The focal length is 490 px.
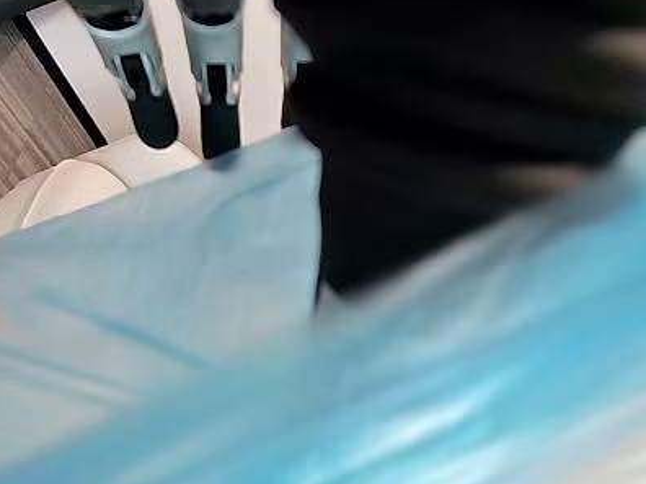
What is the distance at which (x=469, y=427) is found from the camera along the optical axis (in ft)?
0.477

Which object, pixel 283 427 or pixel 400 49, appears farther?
pixel 283 427

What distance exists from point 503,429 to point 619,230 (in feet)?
0.218

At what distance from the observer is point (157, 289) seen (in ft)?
0.490

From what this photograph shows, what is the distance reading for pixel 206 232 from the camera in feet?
0.556

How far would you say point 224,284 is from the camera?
5.96 inches

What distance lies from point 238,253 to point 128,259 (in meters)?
0.038

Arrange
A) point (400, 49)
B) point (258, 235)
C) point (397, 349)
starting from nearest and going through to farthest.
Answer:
point (400, 49), point (397, 349), point (258, 235)

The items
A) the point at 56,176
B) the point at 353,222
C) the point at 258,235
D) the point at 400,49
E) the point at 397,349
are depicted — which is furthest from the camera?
the point at 56,176

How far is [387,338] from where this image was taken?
13.5 centimetres

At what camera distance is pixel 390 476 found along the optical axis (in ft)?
0.430

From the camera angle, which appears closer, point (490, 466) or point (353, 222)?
point (353, 222)

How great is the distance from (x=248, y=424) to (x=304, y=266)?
0.176 ft

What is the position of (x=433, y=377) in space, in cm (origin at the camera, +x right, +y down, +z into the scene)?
(2.9, 3.6, 13.5)

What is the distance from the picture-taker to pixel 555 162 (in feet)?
0.247

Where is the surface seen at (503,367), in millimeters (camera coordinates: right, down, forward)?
(51, 36, 145)

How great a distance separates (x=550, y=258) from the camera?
0.143 m

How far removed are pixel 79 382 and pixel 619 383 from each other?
0.168 meters

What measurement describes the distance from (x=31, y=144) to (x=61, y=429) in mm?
1517

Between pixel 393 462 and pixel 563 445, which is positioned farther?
pixel 563 445

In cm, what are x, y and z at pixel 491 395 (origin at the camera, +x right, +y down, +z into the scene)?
(4.8, 4.4, 14.7)

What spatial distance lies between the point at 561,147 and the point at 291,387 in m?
0.082

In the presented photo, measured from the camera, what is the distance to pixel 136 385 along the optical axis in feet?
0.393
